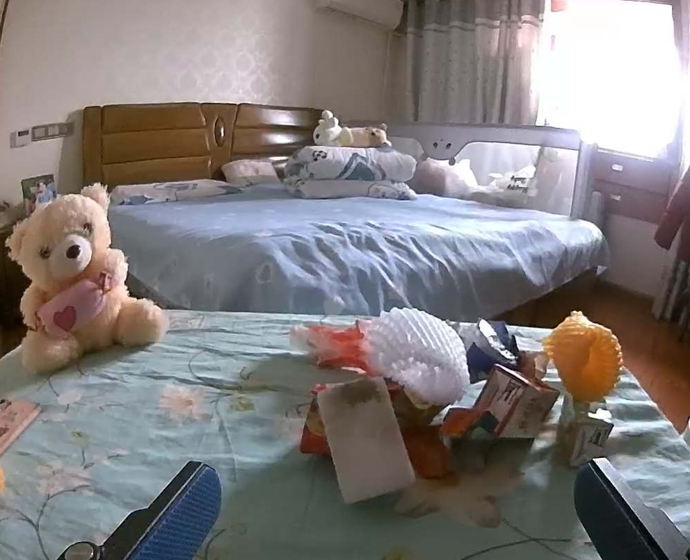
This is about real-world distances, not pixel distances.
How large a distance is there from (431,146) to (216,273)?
2.081 metres

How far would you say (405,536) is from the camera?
231 mm

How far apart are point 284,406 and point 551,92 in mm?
3085

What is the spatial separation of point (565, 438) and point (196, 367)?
1.245ft

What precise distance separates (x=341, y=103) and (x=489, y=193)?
162.5 cm

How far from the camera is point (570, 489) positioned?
0.855ft

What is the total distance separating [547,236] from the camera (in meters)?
1.364

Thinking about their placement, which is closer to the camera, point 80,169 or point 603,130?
point 80,169

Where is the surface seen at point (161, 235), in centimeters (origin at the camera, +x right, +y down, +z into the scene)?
(-48.9, -12.8, 106.8)

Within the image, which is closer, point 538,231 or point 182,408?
point 182,408

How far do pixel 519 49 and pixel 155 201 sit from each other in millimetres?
2560

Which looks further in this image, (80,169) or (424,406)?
(80,169)

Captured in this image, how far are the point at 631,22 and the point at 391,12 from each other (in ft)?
6.302

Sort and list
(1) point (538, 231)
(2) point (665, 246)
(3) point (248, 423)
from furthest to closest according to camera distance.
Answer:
1. (2) point (665, 246)
2. (1) point (538, 231)
3. (3) point (248, 423)

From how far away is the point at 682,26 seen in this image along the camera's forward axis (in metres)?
1.763

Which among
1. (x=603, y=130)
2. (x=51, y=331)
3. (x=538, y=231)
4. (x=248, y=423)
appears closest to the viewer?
(x=248, y=423)

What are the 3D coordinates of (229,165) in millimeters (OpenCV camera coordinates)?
(-729, -733, 2580)

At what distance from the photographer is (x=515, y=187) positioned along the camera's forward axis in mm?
2142

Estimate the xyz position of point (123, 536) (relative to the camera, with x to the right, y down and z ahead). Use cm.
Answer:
(-4.8, 5.0, 6.8)

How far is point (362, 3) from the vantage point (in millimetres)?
2945

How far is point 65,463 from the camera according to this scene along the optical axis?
0.903 ft

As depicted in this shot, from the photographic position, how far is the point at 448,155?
244.3 centimetres

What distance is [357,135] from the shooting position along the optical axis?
82.44 inches
